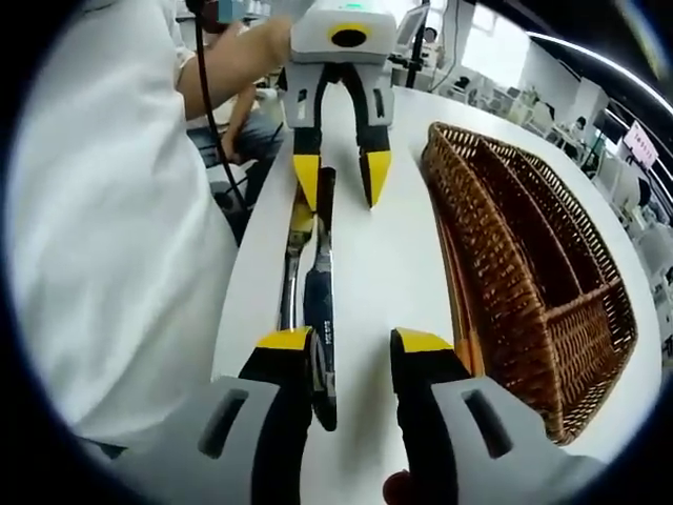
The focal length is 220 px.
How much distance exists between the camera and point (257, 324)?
0.445 ft

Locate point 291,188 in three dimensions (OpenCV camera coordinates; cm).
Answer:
(-5.7, -5.3, 22.2)

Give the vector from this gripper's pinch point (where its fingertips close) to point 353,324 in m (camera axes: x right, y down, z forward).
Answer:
(-0.006, 0.002, 0.016)

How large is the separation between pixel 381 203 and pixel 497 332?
15.8 centimetres

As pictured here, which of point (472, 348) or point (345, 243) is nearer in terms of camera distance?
point (472, 348)

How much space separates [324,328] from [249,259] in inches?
3.29

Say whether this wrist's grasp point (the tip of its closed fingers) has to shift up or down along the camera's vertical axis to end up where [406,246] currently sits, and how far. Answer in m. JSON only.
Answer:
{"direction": "up", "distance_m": 0.050}

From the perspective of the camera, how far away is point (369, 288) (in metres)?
0.160

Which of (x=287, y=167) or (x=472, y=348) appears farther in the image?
(x=287, y=167)

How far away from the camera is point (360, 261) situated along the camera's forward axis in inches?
6.86

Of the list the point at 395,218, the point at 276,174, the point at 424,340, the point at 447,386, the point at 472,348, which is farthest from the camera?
the point at 276,174

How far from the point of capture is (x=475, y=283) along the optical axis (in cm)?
16.0

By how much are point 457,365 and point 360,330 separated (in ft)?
0.264

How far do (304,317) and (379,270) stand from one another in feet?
0.218

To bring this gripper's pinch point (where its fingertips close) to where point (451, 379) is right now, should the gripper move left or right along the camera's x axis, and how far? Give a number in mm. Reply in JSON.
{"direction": "right", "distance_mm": 25}

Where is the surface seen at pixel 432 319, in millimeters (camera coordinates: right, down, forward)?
(62, 57, 146)

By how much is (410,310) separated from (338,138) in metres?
0.243

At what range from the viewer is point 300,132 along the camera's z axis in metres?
0.164

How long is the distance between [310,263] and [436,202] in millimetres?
149

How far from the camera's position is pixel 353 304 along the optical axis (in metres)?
0.152

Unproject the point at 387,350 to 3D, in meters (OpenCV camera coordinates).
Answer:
(0.027, 0.073, 0.133)

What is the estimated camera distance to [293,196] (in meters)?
0.215

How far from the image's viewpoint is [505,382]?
105 mm

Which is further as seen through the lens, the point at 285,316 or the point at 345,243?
the point at 345,243

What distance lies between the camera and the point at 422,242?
0.191m

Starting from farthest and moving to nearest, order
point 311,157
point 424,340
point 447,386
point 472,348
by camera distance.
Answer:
1. point 311,157
2. point 472,348
3. point 424,340
4. point 447,386

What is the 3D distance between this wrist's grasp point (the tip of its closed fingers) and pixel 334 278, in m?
0.048
